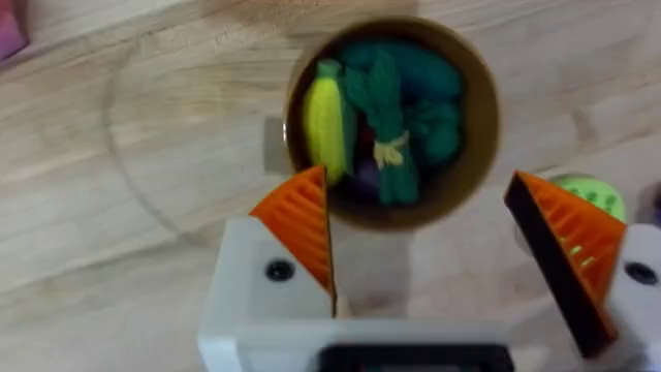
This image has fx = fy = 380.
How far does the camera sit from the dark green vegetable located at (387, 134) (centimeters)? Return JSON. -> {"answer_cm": 27.4}
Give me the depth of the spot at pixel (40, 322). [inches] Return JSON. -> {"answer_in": 14.6}
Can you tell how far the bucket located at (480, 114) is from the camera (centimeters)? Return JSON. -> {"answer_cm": 26.6}
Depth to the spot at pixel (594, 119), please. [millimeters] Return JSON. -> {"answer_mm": 358}
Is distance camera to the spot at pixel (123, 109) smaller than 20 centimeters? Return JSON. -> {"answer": false}
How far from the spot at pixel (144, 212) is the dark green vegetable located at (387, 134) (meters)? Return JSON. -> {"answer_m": 0.240}
